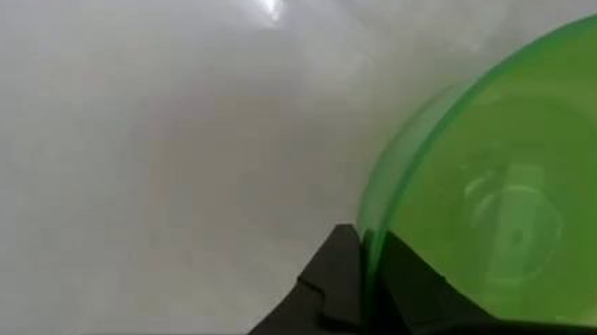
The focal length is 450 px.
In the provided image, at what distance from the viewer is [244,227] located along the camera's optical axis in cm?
14.5

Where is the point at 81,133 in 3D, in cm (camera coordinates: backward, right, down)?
(-13.5, -6.5, -1.0)

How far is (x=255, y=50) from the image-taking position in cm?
13.8

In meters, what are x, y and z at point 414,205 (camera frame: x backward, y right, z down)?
(-0.135, 0.035, 0.012)

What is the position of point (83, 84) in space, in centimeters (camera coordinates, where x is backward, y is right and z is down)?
(-13.3, -6.4, -2.5)

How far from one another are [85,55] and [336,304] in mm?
110

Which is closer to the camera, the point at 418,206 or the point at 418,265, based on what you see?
the point at 418,265

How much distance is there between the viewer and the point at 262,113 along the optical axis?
141 millimetres

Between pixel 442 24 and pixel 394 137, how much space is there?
0.132 ft

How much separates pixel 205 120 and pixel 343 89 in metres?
0.044

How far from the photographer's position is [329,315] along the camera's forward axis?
0.205 ft

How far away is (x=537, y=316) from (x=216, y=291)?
103mm

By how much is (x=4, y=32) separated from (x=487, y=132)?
145 mm

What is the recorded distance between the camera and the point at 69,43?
132mm

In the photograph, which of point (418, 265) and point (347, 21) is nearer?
point (418, 265)

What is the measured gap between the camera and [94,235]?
13.8 cm

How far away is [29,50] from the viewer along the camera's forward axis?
0.130 metres

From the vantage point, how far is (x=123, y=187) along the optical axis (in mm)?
138

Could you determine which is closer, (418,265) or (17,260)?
(418,265)

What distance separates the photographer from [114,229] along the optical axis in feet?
0.456

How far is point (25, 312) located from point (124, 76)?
0.081 m
